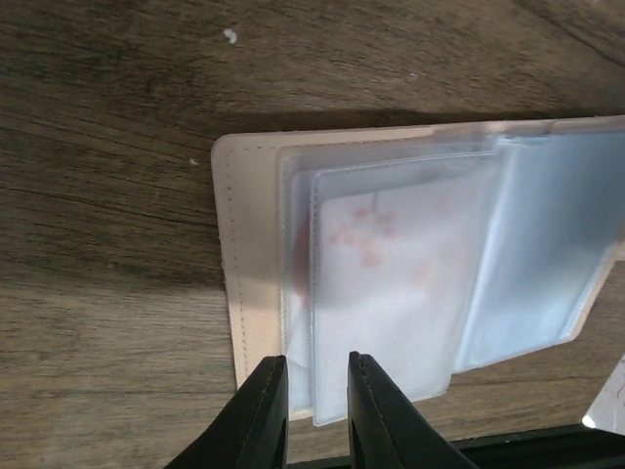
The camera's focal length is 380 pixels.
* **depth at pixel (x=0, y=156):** 8.0 centimeters
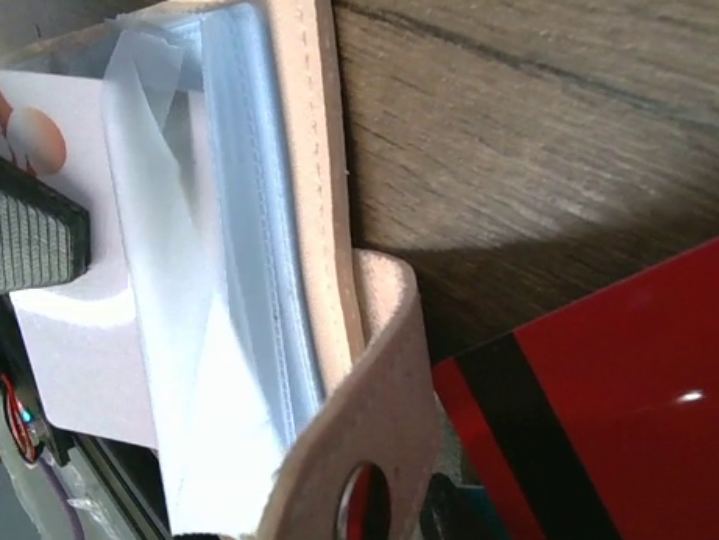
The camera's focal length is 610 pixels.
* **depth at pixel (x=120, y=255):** 12.2 centimeters
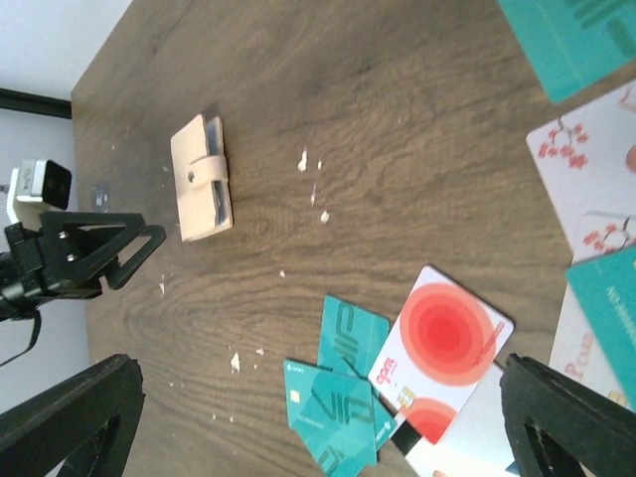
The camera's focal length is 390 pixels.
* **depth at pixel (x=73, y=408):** 7.0 centimeters
